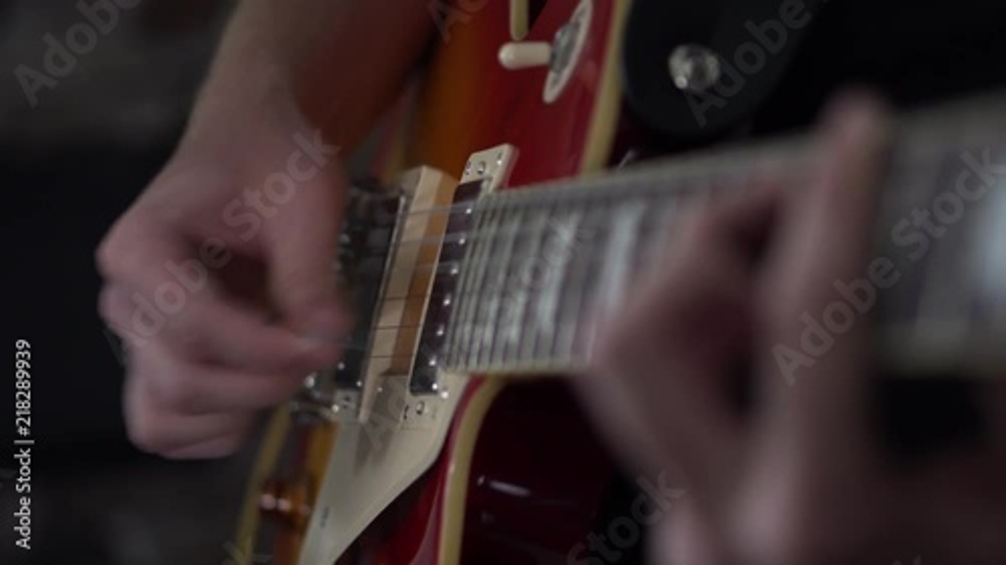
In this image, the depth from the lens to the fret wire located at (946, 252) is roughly 422 mm.
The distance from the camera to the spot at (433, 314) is 596 mm.
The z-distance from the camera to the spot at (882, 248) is 433 mm.
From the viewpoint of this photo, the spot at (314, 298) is 604 mm away.
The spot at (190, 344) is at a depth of 629 mm.
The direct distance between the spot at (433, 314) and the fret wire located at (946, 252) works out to 214 mm.
